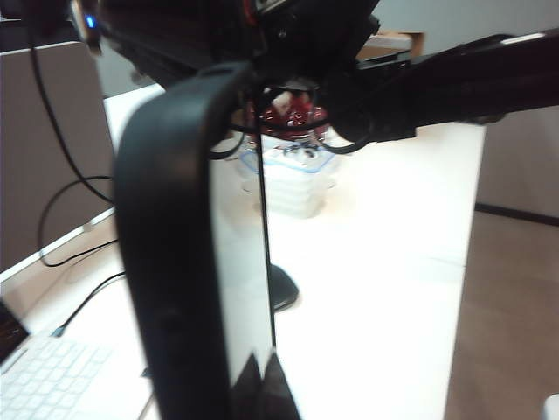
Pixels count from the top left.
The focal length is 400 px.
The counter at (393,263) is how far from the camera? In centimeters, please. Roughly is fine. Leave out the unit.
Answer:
72
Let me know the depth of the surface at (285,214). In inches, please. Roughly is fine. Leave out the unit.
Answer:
34
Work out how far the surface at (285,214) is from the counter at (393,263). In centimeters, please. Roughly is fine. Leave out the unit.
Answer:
26
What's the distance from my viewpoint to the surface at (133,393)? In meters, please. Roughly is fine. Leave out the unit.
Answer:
0.49
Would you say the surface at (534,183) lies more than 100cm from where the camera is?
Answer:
Yes.
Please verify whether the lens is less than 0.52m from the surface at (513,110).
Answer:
Yes.
